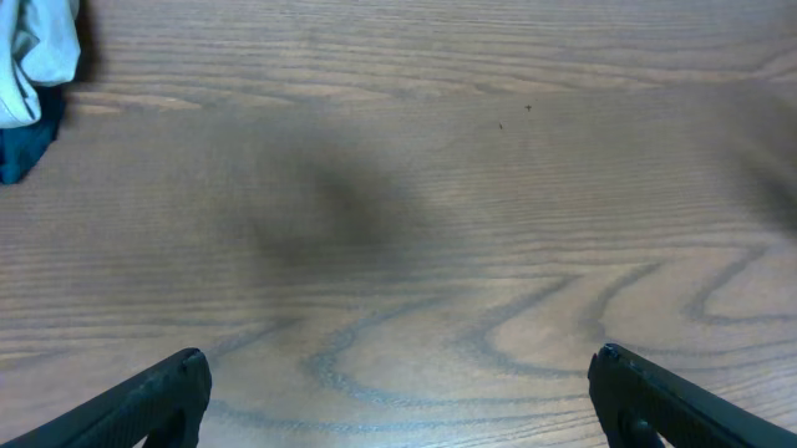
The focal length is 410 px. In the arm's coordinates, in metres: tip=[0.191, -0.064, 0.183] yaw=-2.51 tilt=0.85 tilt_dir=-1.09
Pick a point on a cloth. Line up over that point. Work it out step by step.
Cloth: at (40, 49)
Going straight down, the gripper lands at: (353, 381)
Gap right in the image: about -0.228 m
Gap up in the image: about 0.211 m
Image right, in the arm's axes = (cos(yaw), sin(yaw)) = (cos(-2.51), sin(-2.51)) = (-0.807, -0.590)
Image up, in the arm's axes = (-sin(yaw), cos(yaw)) = (0.590, -0.807)
Move = gap right * image right + gap up * image up = -0.228 * (-0.807, -0.590) + 0.211 * (0.590, -0.807) = (0.308, -0.036) m
Goal = tip + move = (0.191, -0.064) + (0.308, -0.036) = (0.499, -0.100) m
Length of the move = sqrt(0.308^2 + (-0.036)^2) = 0.310 m
Lined up to begin with (within 0.02 m)? 0.310 >= 0.02, so no
